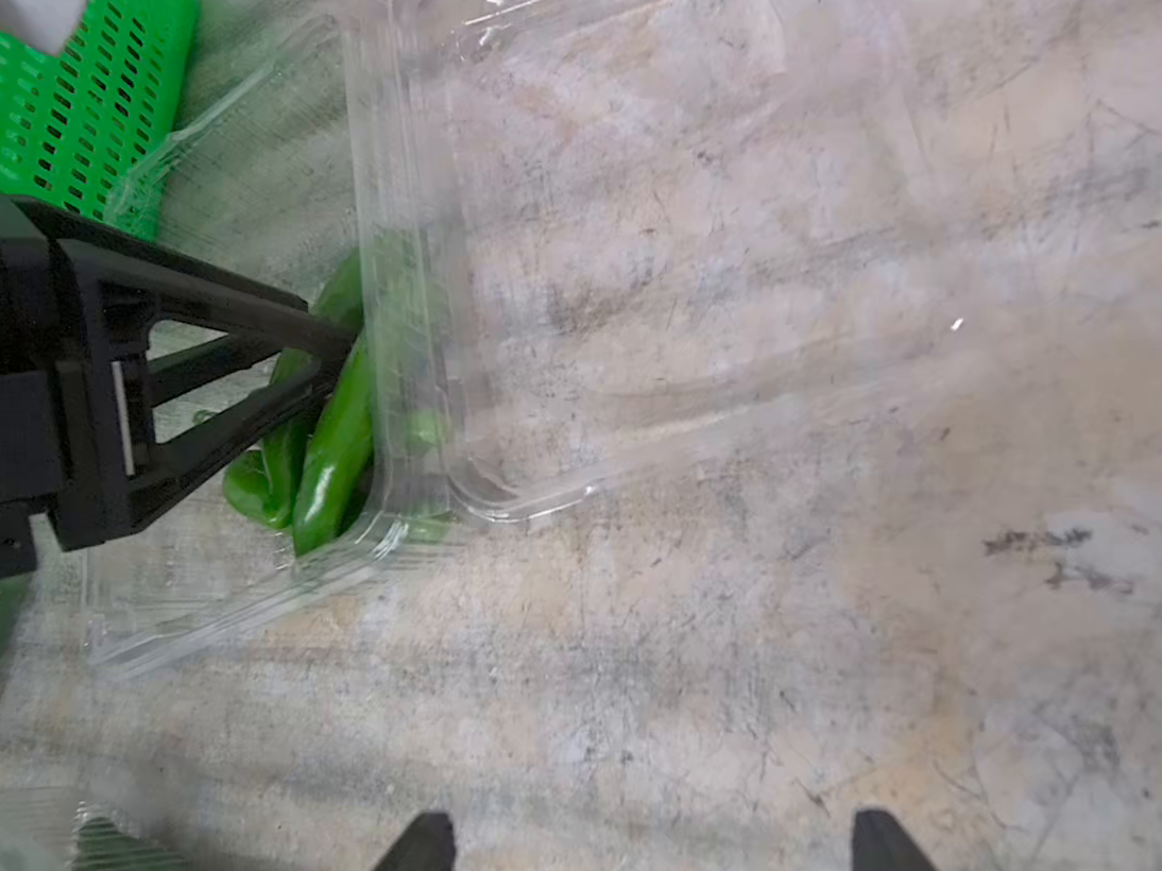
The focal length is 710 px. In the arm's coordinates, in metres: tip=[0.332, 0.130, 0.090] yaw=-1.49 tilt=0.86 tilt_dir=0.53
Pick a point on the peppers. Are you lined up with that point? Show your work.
Peppers: at (331, 443)
Spot straight below the gripper: (813, 792)
Gap right in the picture ~ -0.134 m
Gap up in the picture ~ 0.088 m
Picture right, in the arm's axes = (cos(yaw), sin(yaw)) = (cos(-1.49), sin(-1.49)) = (0.081, -0.997)
Picture up, in the arm's axes = (-sin(yaw), cos(yaw)) = (0.997, 0.081)
Move = gap right * picture right + gap up * picture up = -0.134 * (0.081, -0.997) + 0.088 * (0.997, 0.081) = (0.077, 0.141) m
New position = tip + move = (0.332, 0.130) + (0.077, 0.141) = (0.409, 0.271) m
Distance to move = sqrt(0.077**2 + 0.141**2) = 0.161 m
Lined up (within 0.02 m)? 0.161 >= 0.02, so no
